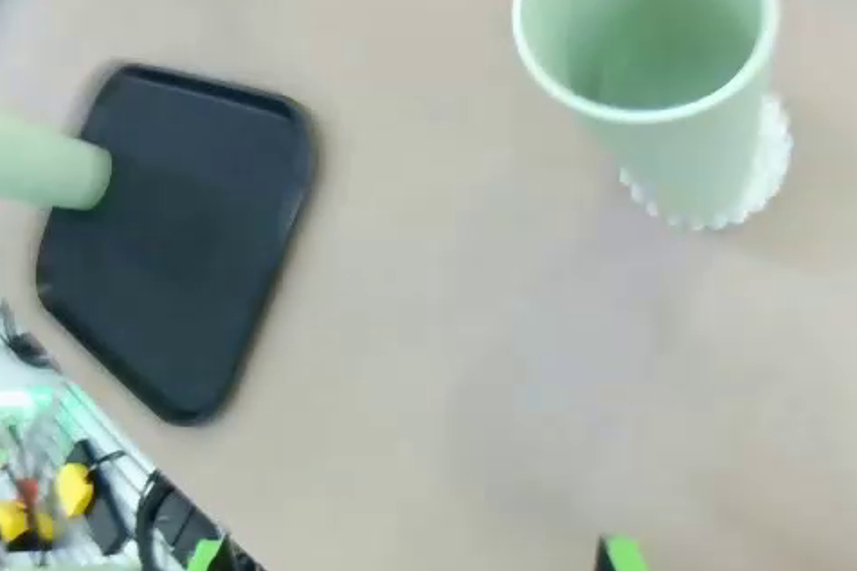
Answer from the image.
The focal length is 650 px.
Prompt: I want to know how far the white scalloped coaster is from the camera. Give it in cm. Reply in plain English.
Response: Close to 28.7 centimetres.

